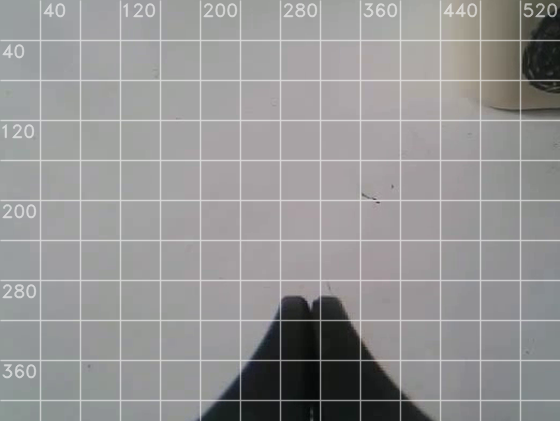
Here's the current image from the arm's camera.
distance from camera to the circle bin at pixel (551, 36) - 297 mm.
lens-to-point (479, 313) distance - 254 mm.
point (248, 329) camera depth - 268 mm.
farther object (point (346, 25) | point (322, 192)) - Point (346, 25).
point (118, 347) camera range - 275 mm.
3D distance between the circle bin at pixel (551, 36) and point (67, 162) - 333 mm.
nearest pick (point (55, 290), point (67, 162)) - Point (55, 290).
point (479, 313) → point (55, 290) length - 230 mm.
